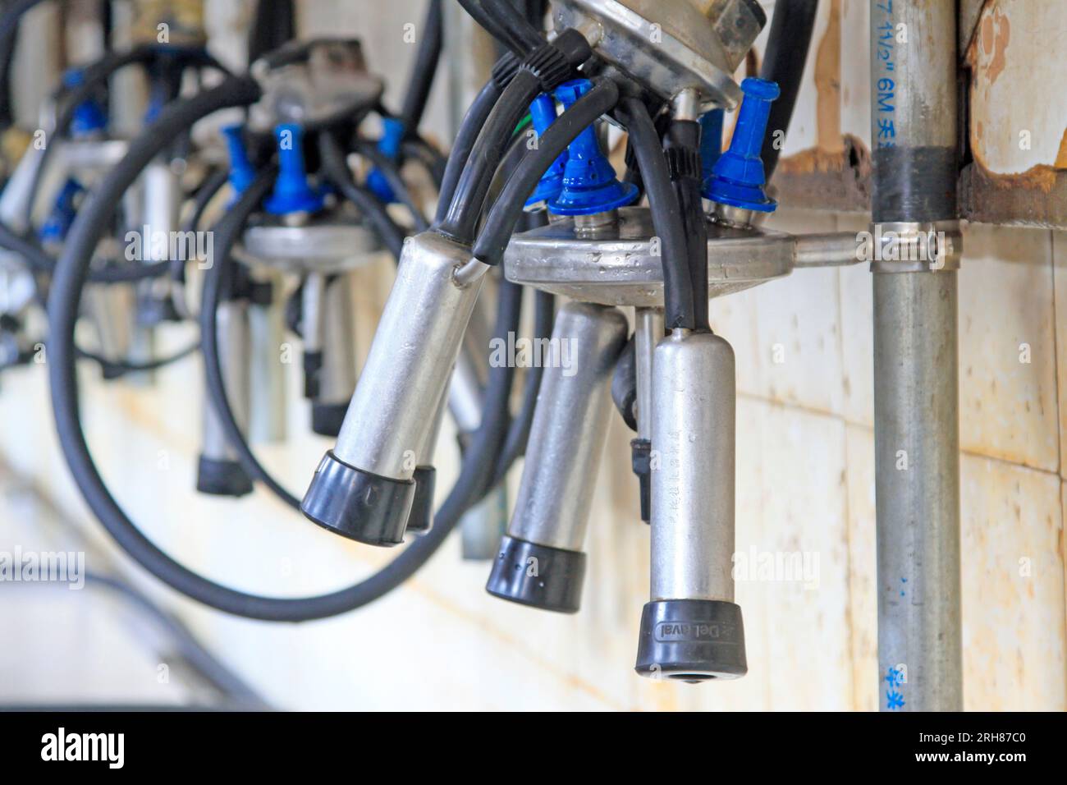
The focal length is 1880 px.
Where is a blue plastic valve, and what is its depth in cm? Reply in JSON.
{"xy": [588, 167], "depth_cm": 103.2}
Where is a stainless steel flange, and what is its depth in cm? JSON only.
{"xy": [638, 261], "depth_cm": 99.0}
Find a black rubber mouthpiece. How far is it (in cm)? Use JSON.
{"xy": [359, 503], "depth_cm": 95.5}
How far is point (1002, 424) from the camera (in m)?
1.279
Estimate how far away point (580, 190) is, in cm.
103.5
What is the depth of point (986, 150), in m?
1.157
